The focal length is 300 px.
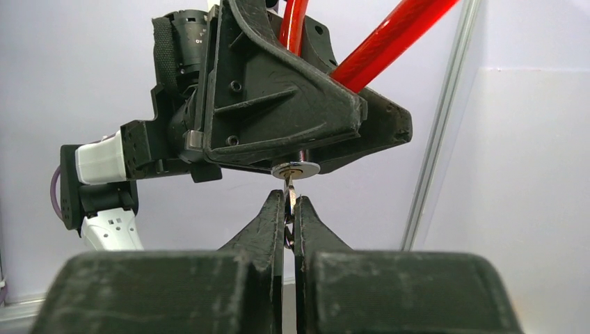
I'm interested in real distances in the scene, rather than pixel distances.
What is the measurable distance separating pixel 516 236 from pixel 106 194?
0.873m

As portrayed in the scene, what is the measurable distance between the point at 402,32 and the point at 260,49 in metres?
0.073

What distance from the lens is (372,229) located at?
0.926 metres

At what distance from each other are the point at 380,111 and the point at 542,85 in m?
0.797

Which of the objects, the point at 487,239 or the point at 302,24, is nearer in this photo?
the point at 302,24

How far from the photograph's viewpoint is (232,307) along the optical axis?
0.106 ft

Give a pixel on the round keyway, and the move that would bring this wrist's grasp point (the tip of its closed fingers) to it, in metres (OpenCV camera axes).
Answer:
[295, 169], offset (0.002, -0.016, -0.007)

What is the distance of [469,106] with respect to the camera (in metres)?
0.841

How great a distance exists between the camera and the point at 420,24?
9.7cm

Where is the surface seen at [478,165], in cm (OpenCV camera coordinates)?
(49.5, -0.6, 81.4)

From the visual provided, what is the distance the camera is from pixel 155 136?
0.858 ft

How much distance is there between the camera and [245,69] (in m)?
0.157

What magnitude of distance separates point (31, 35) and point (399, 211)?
0.950 meters

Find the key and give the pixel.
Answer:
[290, 191]

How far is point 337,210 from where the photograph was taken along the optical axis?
84.0 centimetres

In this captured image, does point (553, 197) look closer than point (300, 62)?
No

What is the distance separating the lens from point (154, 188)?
2.005 ft

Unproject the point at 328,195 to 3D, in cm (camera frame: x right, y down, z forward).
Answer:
(8.4, 7.5, 81.1)

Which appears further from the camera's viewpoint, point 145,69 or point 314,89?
point 145,69
